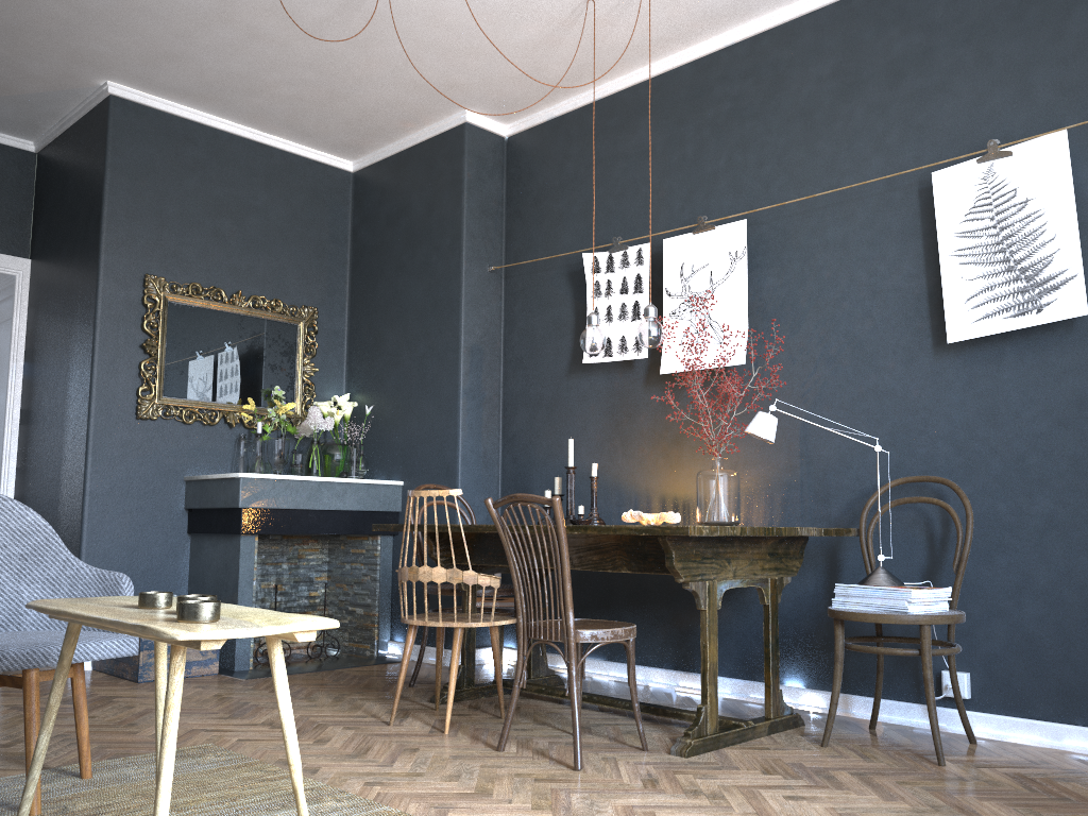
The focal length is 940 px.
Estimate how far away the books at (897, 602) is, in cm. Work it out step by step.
Edges: (832, 601), (948, 603)
True size: about 39.8 cm
Apparent size = sqrt((948 - 832)^2 + (603 - 601)^2) = 116 px
Depth = focal length * true size / apparent size = 940 * 39.8 / 116 = 322.5 cm
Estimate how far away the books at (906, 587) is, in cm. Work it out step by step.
Edges: (835, 587), (951, 590)
True size: about 39.8 cm
Apparent size = sqrt((951 - 835)^2 + (590 - 587)^2) = 116 px
Depth = focal length * true size / apparent size = 940 * 39.8 / 116 = 322.5 cm
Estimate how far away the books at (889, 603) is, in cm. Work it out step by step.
Edges: (831, 602), (948, 604)
True size: about 40.0 cm
Apparent size = sqrt((948 - 831)^2 + (604 - 602)^2) = 117 px
Depth = focal length * true size / apparent size = 940 * 40.0 / 117 = 321.4 cm
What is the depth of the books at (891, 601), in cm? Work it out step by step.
Edges: (833, 599), (946, 602)
True size: about 38.8 cm
Apparent size = sqrt((946 - 833)^2 + (602 - 599)^2) = 113 px
Depth = focal length * true size / apparent size = 940 * 38.8 / 113 = 322.8 cm
